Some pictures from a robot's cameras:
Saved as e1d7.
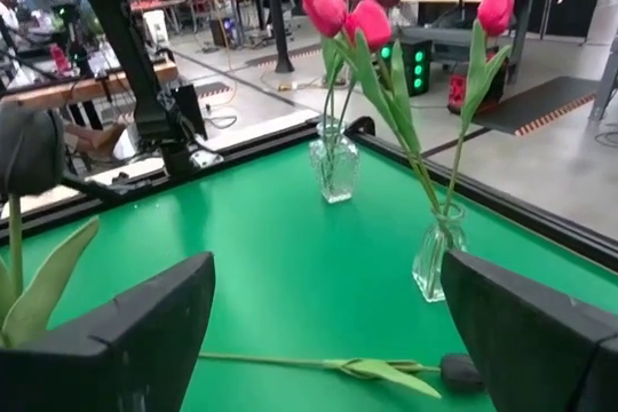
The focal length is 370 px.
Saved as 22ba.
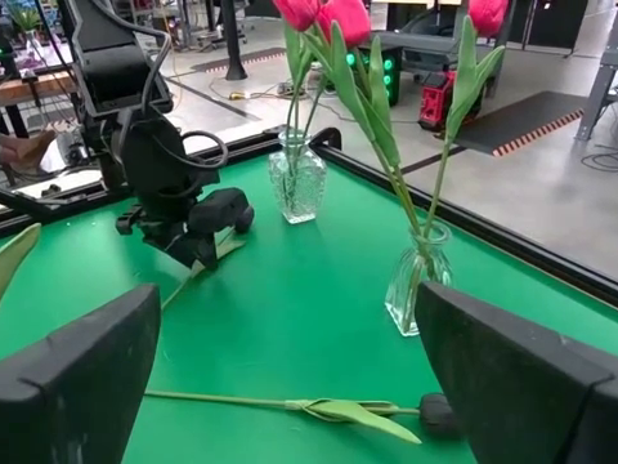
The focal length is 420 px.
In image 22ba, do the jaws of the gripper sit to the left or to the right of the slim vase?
left
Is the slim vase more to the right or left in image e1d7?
right
